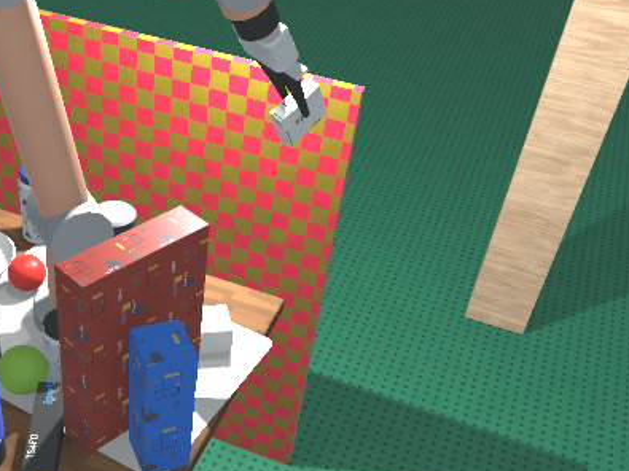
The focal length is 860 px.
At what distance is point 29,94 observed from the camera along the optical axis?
3.442 feet

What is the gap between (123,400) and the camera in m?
1.127

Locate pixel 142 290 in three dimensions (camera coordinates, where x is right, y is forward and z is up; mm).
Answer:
(-213, 1044, -67)

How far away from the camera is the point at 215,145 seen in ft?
5.491

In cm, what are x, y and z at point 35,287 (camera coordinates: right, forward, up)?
(-45.6, 136.0, -8.3)

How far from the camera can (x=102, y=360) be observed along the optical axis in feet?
3.441

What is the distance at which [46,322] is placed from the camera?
3.891ft

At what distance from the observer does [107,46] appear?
64.09 inches

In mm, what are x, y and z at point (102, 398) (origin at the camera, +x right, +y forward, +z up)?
(-277, 1088, -213)

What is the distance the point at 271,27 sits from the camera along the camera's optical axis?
119.7 cm

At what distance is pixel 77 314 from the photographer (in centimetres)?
98.8

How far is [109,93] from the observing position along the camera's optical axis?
1.682 meters
